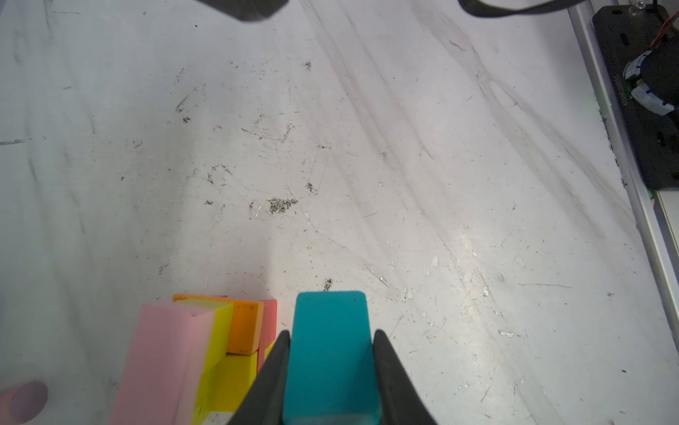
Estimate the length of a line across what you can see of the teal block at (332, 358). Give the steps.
Actual size: about 2.8 cm
Edges: (289, 358), (372, 358)
Size in the image = 372 - 289 = 83 px
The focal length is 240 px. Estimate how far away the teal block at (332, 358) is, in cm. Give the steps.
Distance = focal length * actual size / size in the image = 240 * 2.8 / 83 = 8.1 cm
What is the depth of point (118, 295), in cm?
21.7
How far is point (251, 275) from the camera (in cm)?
21.7
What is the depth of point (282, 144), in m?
0.25
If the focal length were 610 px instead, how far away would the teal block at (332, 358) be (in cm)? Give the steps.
Distance = focal length * actual size / size in the image = 610 * 2.8 / 83 = 20.6 cm
